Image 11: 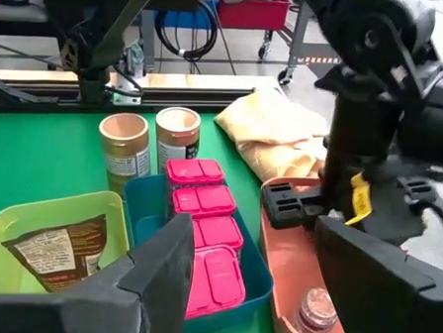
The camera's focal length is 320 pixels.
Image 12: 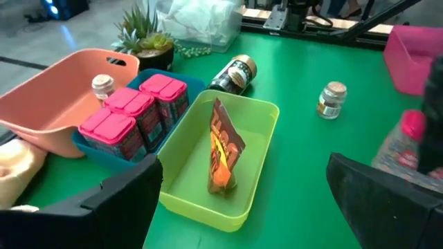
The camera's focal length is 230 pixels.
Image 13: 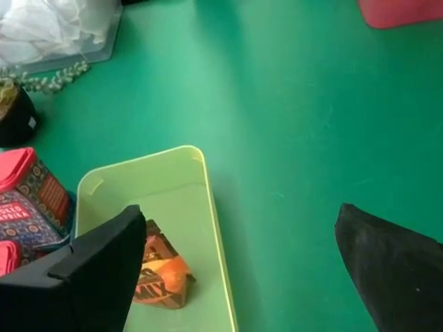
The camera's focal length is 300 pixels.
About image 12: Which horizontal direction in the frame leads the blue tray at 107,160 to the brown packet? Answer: Right
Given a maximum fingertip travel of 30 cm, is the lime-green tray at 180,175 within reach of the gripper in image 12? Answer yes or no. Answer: Yes
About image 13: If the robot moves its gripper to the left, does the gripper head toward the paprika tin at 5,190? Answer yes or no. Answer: Yes
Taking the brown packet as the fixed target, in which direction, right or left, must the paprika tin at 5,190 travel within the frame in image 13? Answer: Right
